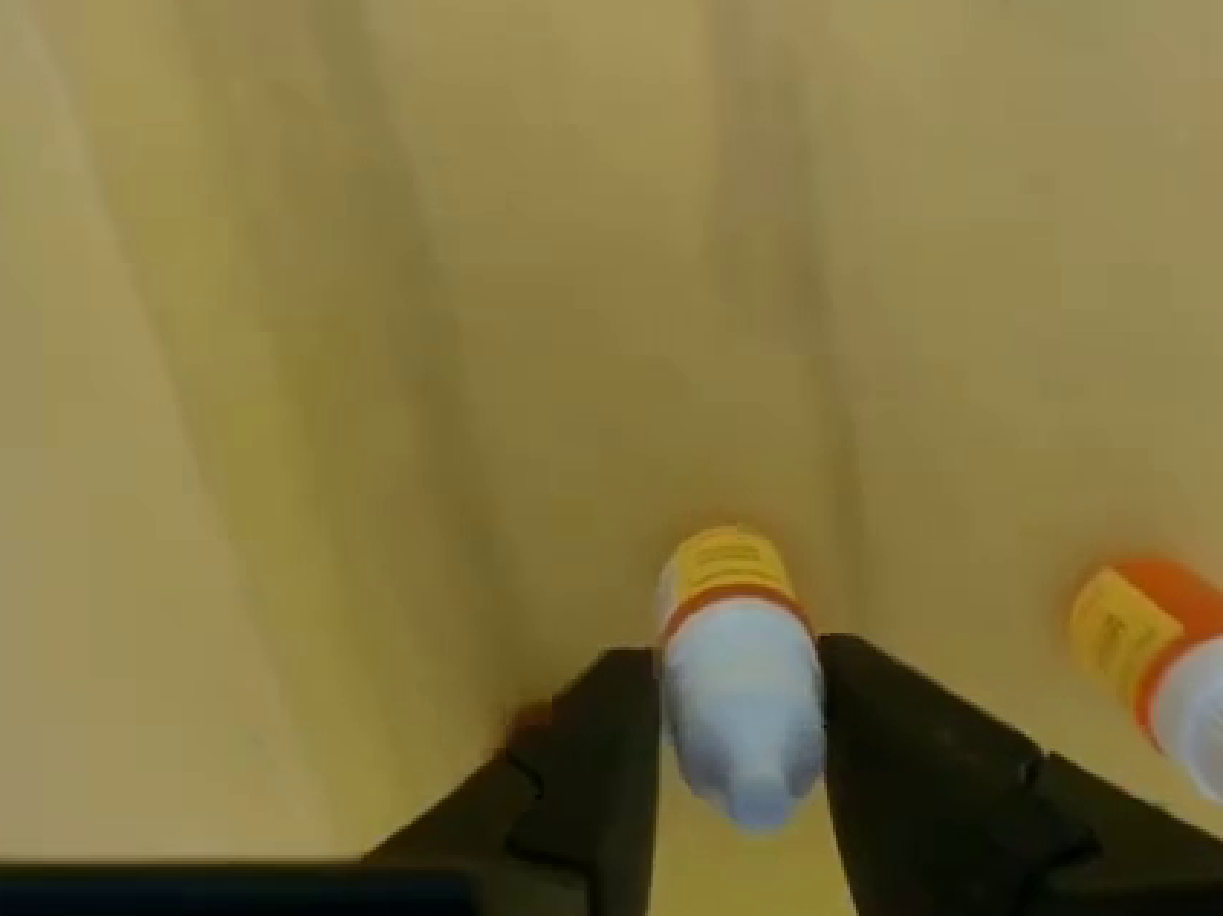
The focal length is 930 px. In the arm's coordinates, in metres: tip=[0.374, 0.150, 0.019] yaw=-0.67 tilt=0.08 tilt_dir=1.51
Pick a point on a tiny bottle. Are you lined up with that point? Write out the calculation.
Tiny bottle: pixel (738, 666)
Going straight down, the gripper lands at: (741, 668)
Error right in the image ≈ -0.002 m
Error up in the image ≈ 0.007 m
Image right, in the arm's axes = (cos(yaw), sin(yaw)) = (cos(-0.67), sin(-0.67)) = (0.784, -0.621)
Image up, in the arm's axes = (-sin(yaw), cos(yaw)) = (0.621, 0.784)
Move = error right * image right + error up * image up = -0.002 * (0.784, -0.621) + 0.007 * (0.621, 0.784) = (0.003, 0.007) m
Goal = tip + move = (0.374, 0.150) + (0.003, 0.007) = (0.377, 0.157) m
Length of the move = sqrt(0.003^2 + 0.007^2) = 0.008 m
Lined up (within 0.02 m)? 0.008 < 0.02, so yes
